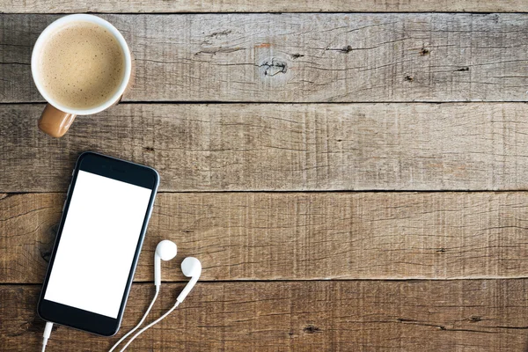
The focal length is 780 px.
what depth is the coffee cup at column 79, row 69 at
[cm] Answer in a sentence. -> I'd estimate 59.0 centimeters.
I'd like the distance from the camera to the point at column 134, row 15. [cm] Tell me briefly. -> Maybe 63.5 centimeters.
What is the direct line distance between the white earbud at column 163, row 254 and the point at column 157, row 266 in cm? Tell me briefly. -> Somewhere around 1.2 centimeters.
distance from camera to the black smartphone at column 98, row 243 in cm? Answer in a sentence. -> It's about 63.2 centimeters away.
